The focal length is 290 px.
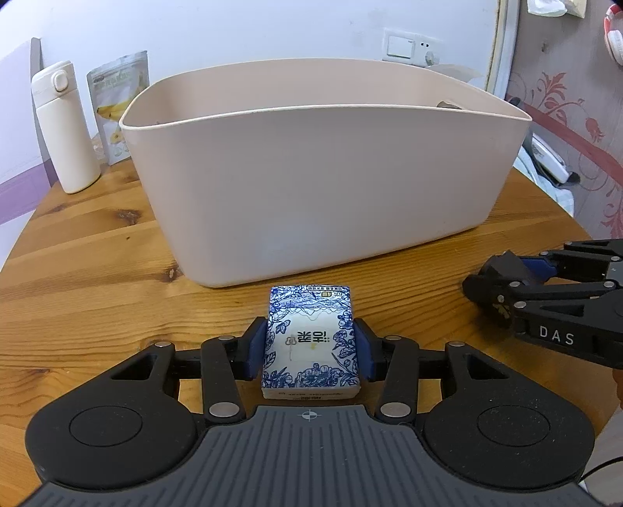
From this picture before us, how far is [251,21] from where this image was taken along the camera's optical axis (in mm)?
444

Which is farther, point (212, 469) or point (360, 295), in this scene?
point (360, 295)

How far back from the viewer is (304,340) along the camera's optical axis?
13.4 cm

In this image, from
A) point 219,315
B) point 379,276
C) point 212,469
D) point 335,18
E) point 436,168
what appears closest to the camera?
point 212,469

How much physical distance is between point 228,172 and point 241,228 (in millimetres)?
35

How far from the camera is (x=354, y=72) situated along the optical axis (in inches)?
11.13

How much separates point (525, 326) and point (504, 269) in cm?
5.4

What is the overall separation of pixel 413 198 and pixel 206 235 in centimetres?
12.2

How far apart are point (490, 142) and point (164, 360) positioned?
0.674 feet

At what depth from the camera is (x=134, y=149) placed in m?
0.11

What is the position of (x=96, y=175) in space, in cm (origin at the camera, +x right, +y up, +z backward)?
(-29.6, 11.1, -31.3)

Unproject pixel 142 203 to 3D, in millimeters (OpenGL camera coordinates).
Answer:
(-178, 55, -269)

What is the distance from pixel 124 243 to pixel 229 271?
0.13 metres

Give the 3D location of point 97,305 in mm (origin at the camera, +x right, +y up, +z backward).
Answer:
(-163, -38, -177)

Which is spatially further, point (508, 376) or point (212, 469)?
point (508, 376)

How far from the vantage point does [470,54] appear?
1.950 feet

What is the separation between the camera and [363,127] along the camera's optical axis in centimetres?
11.8

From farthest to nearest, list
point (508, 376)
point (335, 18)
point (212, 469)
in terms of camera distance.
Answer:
point (335, 18), point (508, 376), point (212, 469)

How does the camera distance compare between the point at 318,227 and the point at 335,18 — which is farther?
the point at 335,18

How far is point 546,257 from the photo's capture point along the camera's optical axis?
0.17 meters

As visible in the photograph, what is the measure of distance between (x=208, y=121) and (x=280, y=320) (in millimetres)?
98

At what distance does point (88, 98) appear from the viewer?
425mm

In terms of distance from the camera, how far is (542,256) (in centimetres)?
17.0
